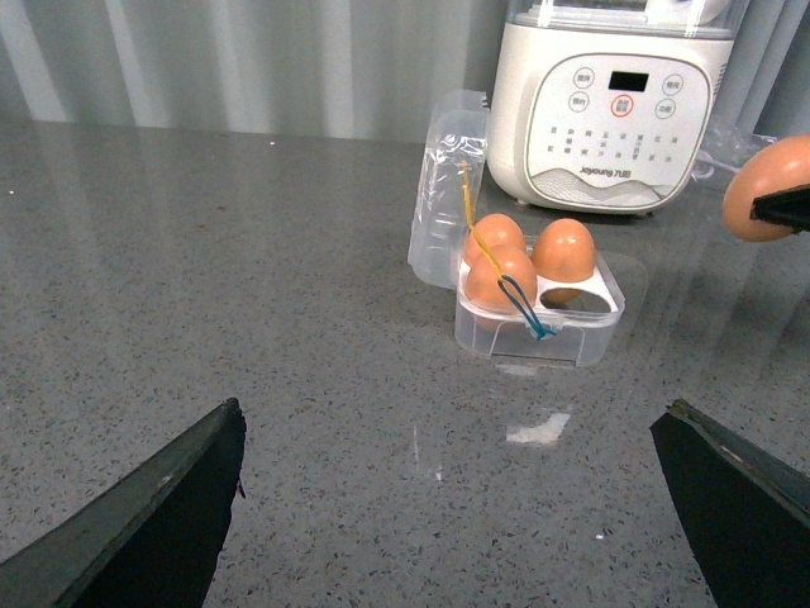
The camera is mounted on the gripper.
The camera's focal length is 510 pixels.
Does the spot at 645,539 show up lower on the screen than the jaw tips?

Yes.

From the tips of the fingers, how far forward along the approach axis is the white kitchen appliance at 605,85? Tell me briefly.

15.5 inches ahead.

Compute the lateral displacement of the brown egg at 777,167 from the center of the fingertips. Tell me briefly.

Just about 7.6 inches to the right.

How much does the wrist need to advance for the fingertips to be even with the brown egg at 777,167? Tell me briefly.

7.7 inches along the approach axis.

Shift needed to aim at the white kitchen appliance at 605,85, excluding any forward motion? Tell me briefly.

That's 6.5 inches to the right and 0.9 inches up.

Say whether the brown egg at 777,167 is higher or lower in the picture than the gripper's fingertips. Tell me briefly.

The brown egg at 777,167 is higher in the picture.

